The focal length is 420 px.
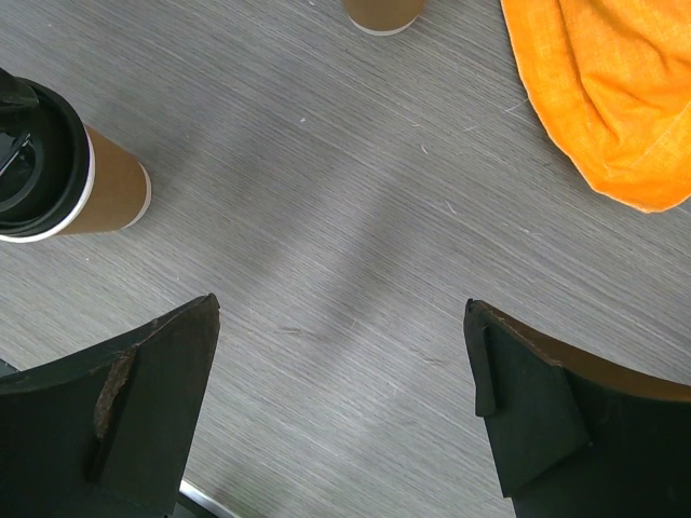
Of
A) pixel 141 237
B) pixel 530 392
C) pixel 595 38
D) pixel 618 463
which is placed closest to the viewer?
pixel 618 463

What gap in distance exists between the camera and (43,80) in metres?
0.336

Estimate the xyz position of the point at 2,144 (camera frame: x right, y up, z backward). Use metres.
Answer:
(-0.185, 0.061, -0.224)

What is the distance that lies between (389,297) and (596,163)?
18.0 centimetres

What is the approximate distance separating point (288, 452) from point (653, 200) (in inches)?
12.70

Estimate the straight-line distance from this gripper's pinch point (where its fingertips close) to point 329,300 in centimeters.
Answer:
17.7

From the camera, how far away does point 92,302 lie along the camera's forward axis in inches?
13.17

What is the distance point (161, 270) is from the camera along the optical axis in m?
0.332

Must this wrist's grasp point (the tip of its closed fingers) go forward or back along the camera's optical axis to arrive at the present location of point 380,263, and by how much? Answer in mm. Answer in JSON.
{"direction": "forward", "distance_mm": 174}

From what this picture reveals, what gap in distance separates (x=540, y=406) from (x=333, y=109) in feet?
0.923

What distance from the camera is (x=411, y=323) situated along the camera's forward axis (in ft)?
1.056

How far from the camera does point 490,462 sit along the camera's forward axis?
1.045ft

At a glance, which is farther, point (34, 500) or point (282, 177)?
point (282, 177)

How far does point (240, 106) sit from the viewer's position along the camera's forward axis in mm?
328

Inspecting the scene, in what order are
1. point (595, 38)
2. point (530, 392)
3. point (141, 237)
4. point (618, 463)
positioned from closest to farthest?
point (618, 463), point (530, 392), point (595, 38), point (141, 237)

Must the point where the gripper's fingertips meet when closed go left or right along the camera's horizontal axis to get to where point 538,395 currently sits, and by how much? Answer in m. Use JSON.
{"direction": "right", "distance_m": 0.044}

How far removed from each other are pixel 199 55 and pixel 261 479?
336 millimetres

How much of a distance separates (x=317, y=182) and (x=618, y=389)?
0.276 m

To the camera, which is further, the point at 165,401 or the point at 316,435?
the point at 316,435

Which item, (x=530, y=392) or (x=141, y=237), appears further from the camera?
(x=141, y=237)

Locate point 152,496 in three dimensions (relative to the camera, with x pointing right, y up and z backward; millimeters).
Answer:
(-46, -57, -100)

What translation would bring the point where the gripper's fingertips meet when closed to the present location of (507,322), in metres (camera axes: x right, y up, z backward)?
(0.047, 0.000, 0.033)

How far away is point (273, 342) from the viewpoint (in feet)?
1.074

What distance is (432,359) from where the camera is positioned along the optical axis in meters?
0.321

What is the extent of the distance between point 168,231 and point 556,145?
0.975 feet

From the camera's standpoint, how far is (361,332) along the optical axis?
324 mm

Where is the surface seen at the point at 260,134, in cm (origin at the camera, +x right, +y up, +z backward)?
(-6.7, 9.6, -32.8)
